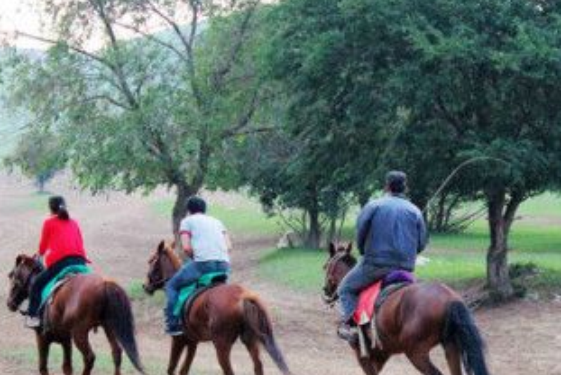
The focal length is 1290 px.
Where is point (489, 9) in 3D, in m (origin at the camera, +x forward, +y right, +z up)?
(29.50, 4.78, 4.06)

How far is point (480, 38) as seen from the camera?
28623 millimetres

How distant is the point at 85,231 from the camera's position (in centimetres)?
6647

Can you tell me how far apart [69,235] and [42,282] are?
81 centimetres

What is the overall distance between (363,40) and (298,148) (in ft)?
35.5

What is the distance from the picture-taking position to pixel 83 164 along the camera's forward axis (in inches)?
1449

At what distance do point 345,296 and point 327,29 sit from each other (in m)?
16.0

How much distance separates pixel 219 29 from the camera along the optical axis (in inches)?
1475

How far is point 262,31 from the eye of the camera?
36611 mm

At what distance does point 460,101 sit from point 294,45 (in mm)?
4404

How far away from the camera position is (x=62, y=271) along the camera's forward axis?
18.5m

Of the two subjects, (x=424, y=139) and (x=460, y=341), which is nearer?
(x=460, y=341)

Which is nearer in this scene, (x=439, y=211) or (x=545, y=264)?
(x=545, y=264)

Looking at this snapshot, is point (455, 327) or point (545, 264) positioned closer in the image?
point (455, 327)

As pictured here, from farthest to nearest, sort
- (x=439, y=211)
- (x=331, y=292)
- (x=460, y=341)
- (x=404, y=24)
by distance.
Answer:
(x=439, y=211)
(x=404, y=24)
(x=331, y=292)
(x=460, y=341)

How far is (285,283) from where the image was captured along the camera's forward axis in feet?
127

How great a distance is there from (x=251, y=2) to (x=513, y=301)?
40.2ft

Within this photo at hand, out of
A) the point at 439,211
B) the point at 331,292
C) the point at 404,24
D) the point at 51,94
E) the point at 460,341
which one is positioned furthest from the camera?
the point at 439,211

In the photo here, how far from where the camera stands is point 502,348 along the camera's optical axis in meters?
26.3

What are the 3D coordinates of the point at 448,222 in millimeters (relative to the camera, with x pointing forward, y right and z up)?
(60120, 7827, -1636)

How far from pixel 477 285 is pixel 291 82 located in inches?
281

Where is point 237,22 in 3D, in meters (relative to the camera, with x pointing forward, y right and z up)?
(37.71, -1.24, 4.75)

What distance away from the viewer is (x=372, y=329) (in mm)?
15503
